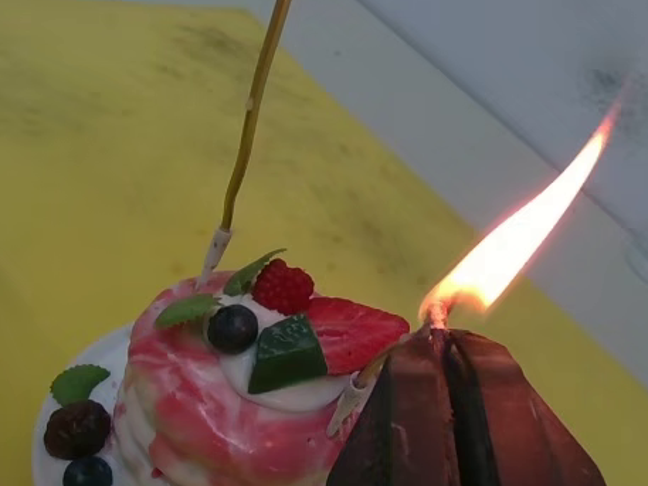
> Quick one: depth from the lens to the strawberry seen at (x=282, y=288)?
17.3 centimetres.
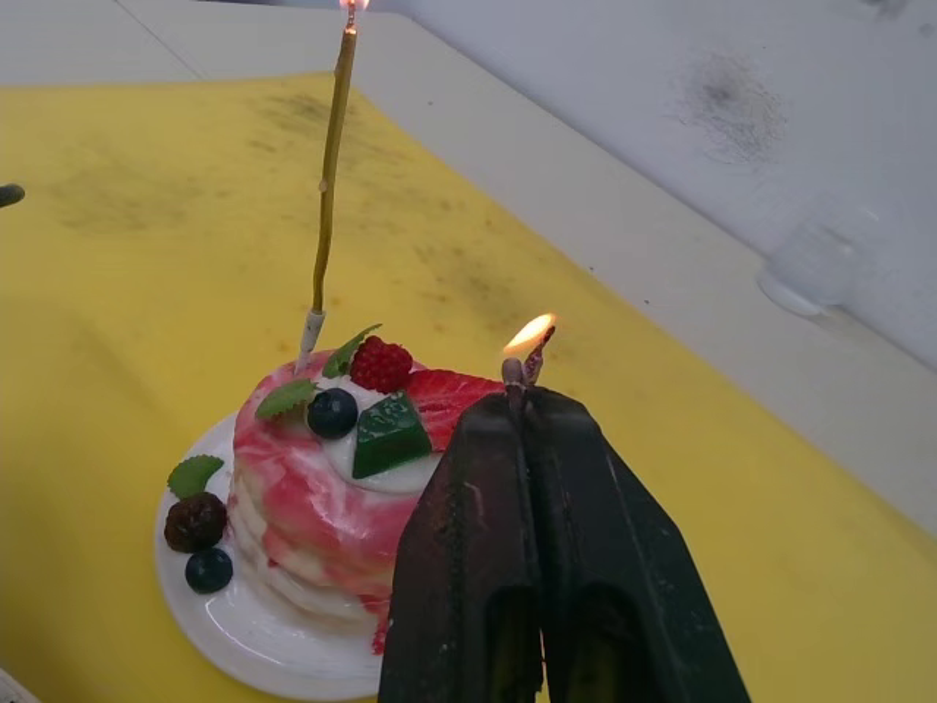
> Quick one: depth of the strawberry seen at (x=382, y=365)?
17.4 centimetres.
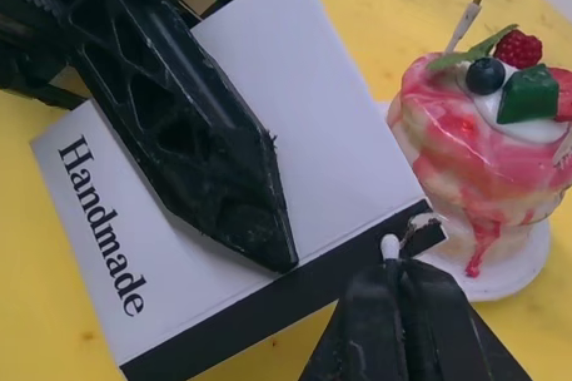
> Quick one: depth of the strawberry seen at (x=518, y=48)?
19.1 centimetres.
